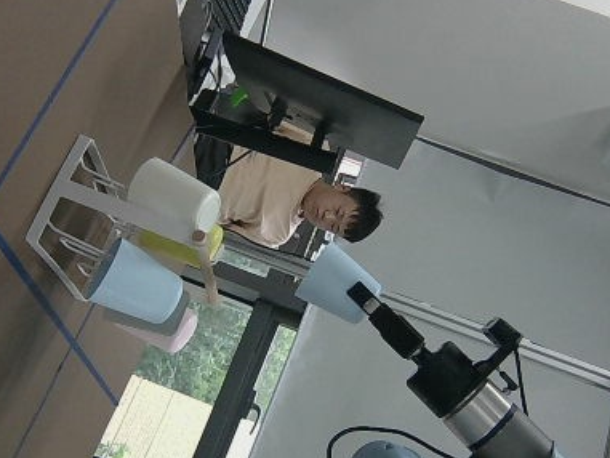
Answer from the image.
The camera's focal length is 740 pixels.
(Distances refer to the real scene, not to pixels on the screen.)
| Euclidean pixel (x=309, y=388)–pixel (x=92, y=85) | 2.04 m |
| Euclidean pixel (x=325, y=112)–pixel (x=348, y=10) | 1.55 m |
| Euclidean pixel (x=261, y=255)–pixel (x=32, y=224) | 0.76 m |
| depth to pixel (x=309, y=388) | 2.68 m |
